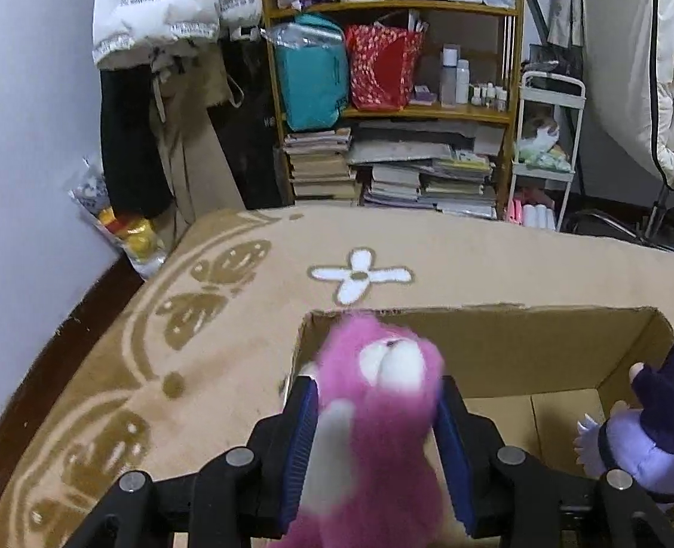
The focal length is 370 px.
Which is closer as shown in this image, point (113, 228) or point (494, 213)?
point (113, 228)

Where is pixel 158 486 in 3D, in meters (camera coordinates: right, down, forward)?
(-0.044, 0.049, 0.069)

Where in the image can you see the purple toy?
(654,434)

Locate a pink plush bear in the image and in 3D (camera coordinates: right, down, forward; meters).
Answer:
[373, 458], at (0.010, 0.053, 0.096)

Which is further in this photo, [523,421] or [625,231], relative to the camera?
[625,231]

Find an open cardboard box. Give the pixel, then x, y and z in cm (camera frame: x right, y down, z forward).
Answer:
(499, 339), at (10.3, 4.1, 21.6)

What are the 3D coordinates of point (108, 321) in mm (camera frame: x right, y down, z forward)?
(-808, 152, 1108)

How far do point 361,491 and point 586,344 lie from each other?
20.8 centimetres

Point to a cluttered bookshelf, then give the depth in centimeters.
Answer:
(397, 100), 95.5 centimeters

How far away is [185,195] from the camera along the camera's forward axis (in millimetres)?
1070

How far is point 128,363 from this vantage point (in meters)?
0.356

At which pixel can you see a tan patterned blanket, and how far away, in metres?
(439, 255), 0.434 metres

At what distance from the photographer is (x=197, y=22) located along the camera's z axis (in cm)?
62.2

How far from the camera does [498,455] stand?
71 millimetres

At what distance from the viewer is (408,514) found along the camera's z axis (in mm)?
94

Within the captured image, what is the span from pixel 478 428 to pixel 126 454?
31.0cm

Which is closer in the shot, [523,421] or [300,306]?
[523,421]

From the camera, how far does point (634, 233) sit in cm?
93.0

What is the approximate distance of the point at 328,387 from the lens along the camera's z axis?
0.363ft

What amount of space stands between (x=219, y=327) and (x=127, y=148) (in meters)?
0.768

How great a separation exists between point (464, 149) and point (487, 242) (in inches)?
29.27

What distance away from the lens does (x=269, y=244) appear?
493 mm
